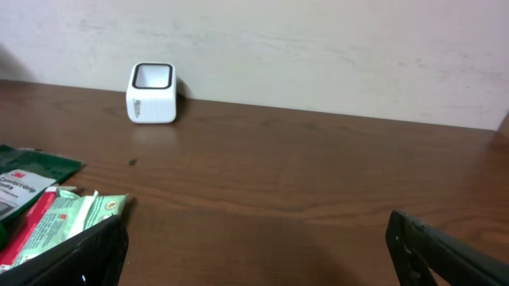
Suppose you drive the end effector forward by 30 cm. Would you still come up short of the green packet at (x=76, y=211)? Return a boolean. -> false
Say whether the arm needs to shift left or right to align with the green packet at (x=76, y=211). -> left
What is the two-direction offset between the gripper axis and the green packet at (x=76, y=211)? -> left 18.5 cm, down 10.7 cm
